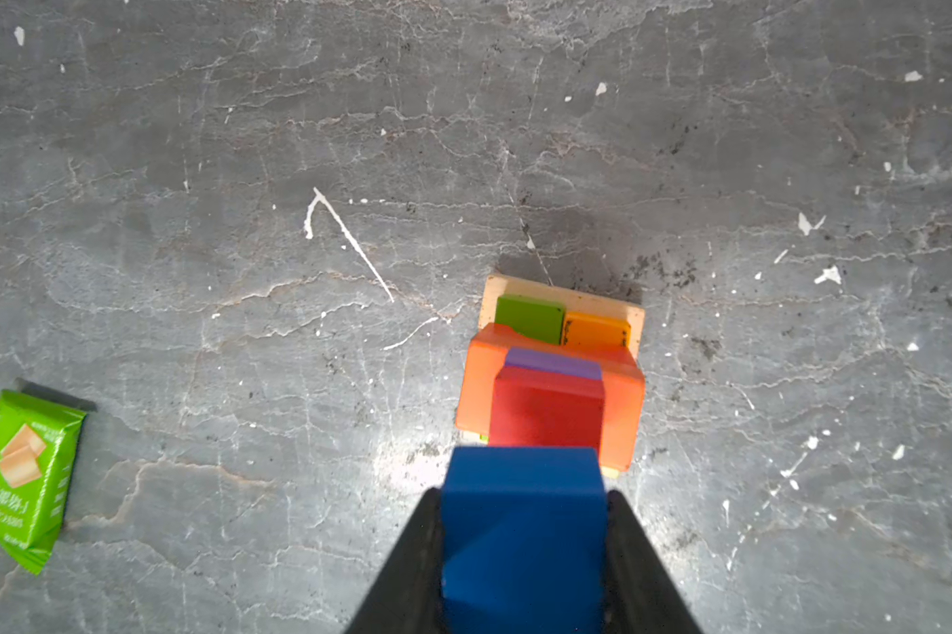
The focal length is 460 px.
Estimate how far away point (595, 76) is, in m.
0.221
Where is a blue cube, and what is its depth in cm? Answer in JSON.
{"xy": [522, 546], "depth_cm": 8.2}
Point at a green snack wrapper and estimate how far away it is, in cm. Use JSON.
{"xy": [30, 491], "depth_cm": 24.8}
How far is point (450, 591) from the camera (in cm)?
8.2
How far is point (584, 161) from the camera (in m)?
0.222
